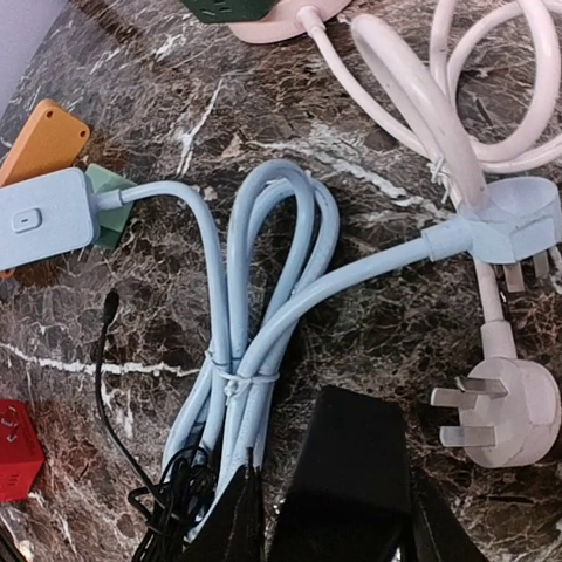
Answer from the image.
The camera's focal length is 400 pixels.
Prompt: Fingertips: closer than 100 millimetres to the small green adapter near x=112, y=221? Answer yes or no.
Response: No

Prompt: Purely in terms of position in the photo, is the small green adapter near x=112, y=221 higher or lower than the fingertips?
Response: Higher

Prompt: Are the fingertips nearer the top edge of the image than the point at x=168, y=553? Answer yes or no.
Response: Yes

